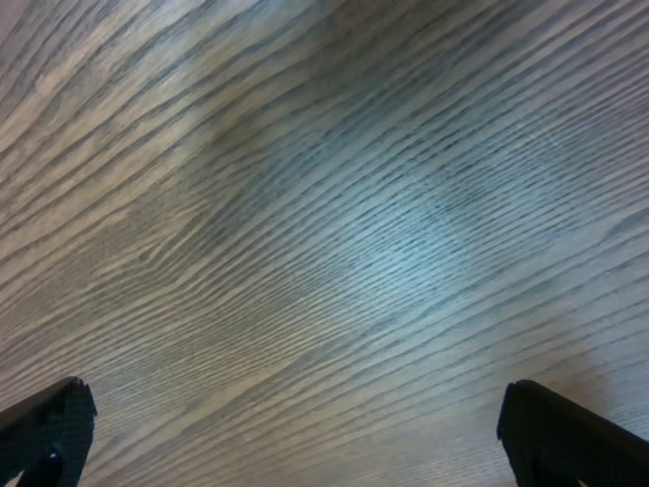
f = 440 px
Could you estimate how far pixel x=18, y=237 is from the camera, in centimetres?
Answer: about 18.7 cm
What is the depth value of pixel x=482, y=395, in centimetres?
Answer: about 23.3 cm
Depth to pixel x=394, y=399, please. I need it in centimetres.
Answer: about 23.9 cm
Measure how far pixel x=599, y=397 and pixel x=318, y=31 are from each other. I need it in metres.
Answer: about 0.222 m
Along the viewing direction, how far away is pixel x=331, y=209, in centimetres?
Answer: about 17.1 cm
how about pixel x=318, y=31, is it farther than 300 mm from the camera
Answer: no
